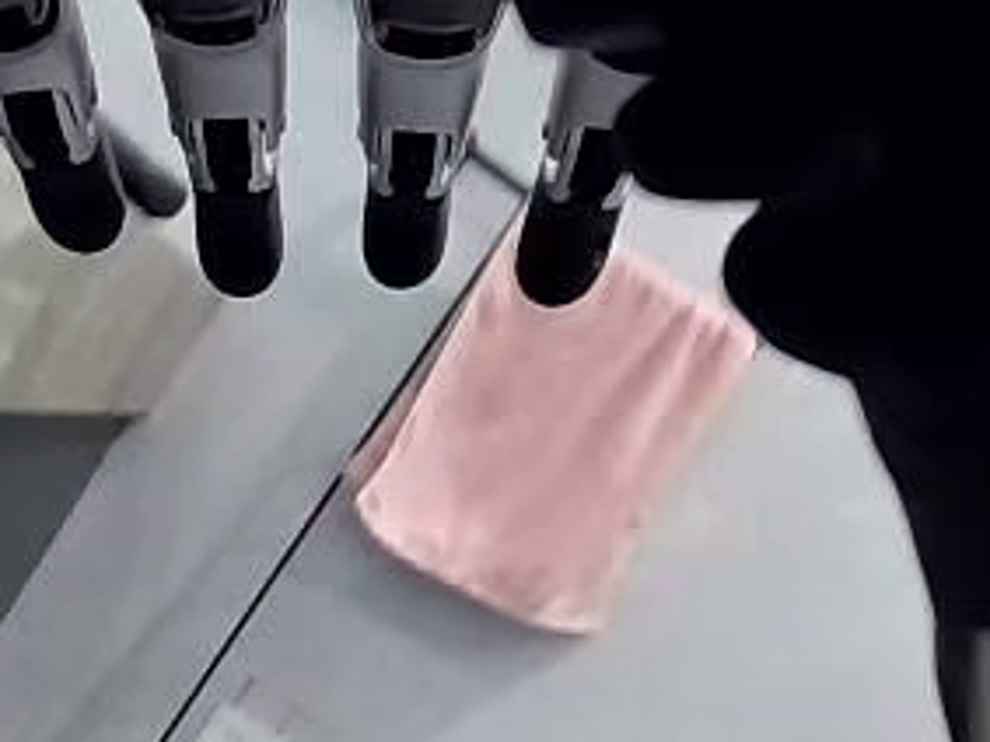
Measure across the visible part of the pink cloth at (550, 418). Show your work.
Actual size ≈ 34.3 cm
Endpoints: (452, 589), (642, 258)
Size in the image = √((642 - 452)² + (589 - 258)²) = 382 px
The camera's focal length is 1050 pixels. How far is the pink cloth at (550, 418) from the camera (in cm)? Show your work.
Depth = focal length × actual size / size in the image = 1050 × 34.3 / 382 = 94.3 cm
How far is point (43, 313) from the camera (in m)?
0.56
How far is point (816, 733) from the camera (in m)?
1.04
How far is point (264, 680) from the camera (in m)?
1.03
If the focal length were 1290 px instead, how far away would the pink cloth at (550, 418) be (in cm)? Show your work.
Depth = focal length × actual size / size in the image = 1290 × 34.3 / 382 = 115.8 cm
